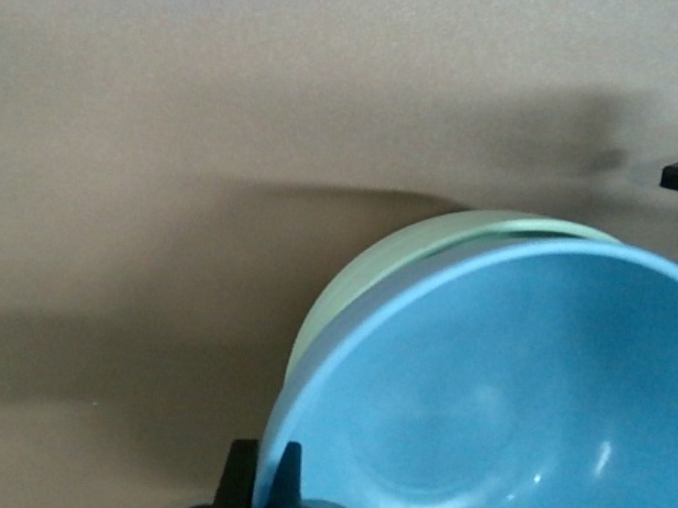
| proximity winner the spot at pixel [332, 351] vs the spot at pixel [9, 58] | The spot at pixel [332, 351]. |
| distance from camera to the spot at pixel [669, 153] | 23.4 cm. |
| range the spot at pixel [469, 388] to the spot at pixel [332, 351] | 8.6 cm. |
